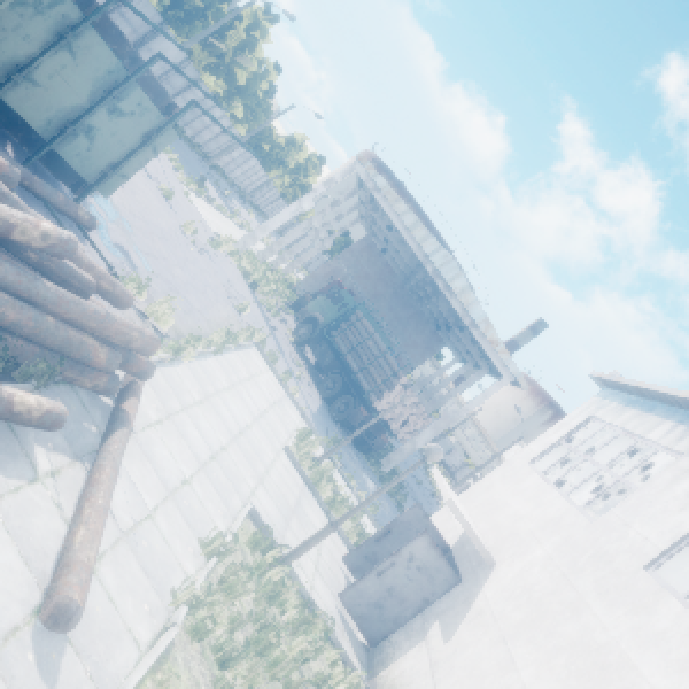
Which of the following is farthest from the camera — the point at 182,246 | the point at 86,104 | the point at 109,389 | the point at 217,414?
the point at 182,246

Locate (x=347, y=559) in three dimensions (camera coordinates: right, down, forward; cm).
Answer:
(8, 463, 1817)

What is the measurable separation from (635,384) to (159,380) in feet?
36.0

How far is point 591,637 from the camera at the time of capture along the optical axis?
1101 centimetres

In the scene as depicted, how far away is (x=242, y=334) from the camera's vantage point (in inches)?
908

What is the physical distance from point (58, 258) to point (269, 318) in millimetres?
25978

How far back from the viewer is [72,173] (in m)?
14.4

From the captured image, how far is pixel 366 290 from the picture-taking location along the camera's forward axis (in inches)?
2278

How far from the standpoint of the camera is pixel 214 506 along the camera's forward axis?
12.5 m

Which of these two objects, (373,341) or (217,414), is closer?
(217,414)

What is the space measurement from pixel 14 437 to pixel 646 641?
793cm

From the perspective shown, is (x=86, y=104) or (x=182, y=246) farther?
(x=182, y=246)

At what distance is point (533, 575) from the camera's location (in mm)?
13844

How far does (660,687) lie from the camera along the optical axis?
9225mm

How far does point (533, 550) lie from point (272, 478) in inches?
223

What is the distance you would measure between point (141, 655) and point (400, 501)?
2967 cm

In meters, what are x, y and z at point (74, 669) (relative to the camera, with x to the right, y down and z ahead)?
(-2.26, 2.60, 6.86)

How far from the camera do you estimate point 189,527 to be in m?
11.0

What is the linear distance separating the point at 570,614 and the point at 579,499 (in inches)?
370

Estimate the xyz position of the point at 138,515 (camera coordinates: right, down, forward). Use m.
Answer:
(-2.50, 1.95, 9.60)

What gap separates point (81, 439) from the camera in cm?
936

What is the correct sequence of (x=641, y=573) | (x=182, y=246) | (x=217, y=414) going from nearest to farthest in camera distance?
(x=641, y=573), (x=217, y=414), (x=182, y=246)

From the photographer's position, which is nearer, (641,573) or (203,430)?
(641,573)
